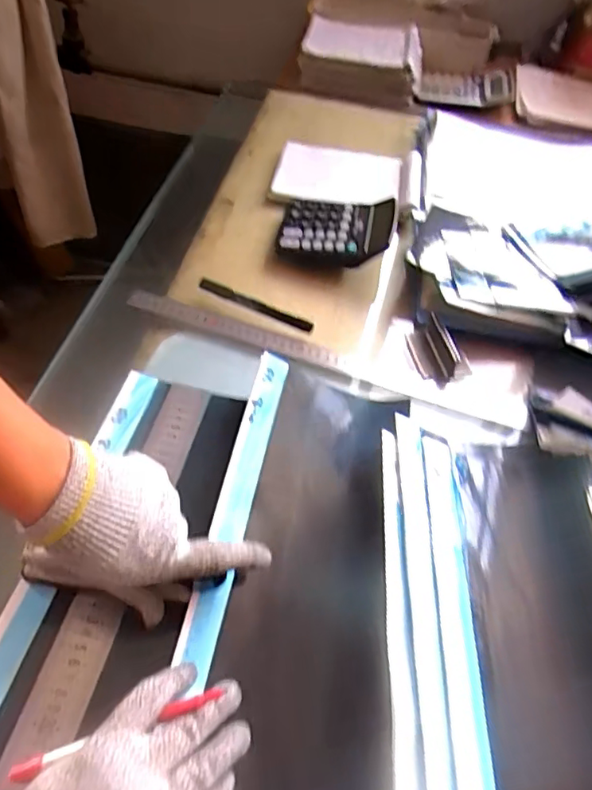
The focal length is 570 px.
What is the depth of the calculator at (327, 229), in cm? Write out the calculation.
Edge pixels: (276, 235), (393, 233)
Physical size ≈ 14.6 cm
Size in pixels = sqrt((393 - 276)^2 + (235 - 233)^2) = 117 px
Distance from the camera = focal length * physical size / size in pixels = 570 * 14.6 / 117 = 71.1 cm
